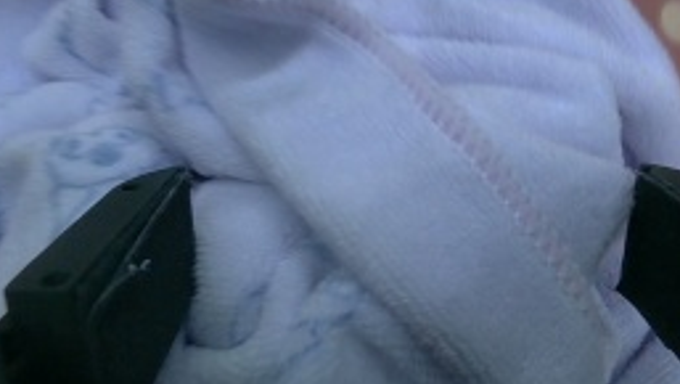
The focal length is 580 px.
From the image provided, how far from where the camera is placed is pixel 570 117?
93mm

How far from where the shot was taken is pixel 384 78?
9.0 cm

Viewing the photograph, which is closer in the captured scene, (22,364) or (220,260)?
(22,364)

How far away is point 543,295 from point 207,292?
0.052m

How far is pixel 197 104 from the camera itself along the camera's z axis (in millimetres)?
97

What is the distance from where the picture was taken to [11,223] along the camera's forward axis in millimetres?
104

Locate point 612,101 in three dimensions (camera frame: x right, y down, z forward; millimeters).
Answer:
(46, -15, 96)

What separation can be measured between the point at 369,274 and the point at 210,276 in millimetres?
26

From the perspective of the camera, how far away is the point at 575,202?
88 millimetres

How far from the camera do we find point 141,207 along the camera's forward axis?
81 mm

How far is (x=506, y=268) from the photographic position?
8.3 cm

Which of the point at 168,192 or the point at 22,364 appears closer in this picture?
the point at 22,364

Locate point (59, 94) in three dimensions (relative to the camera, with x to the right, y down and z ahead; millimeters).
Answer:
(-57, -20, 118)

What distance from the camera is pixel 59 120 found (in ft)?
0.376

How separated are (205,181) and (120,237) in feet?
0.090

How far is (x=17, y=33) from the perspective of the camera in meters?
0.135

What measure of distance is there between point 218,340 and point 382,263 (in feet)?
0.095

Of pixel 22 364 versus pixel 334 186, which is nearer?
pixel 22 364

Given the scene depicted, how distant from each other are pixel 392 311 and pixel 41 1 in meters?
0.112

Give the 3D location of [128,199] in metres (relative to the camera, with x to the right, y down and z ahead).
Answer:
(-0.030, 0.001, 0.084)

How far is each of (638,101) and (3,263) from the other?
11.6cm
